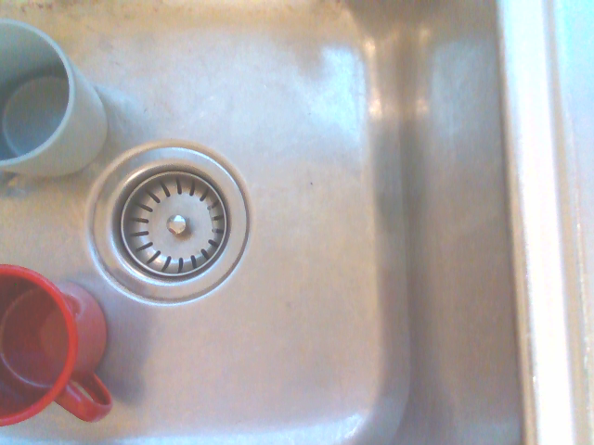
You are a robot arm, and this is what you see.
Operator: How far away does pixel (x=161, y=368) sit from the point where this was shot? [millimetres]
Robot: around 368 millimetres
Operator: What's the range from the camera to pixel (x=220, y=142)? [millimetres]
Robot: around 378 millimetres
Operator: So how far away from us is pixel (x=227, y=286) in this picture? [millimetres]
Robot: around 371 millimetres
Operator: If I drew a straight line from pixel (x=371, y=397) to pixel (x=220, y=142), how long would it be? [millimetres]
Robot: around 195 millimetres
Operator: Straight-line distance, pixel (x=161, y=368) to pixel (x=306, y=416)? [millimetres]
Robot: around 99 millimetres
